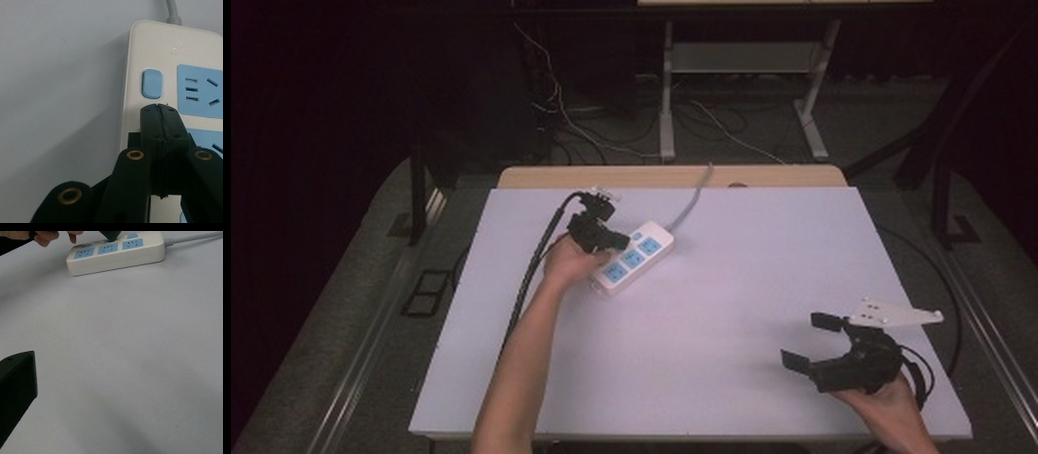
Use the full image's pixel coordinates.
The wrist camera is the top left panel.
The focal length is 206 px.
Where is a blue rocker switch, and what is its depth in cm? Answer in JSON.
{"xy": [150, 83], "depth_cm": 12.1}
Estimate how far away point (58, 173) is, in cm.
12.4
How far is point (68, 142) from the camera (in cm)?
13.1
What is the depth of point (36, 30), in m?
0.15
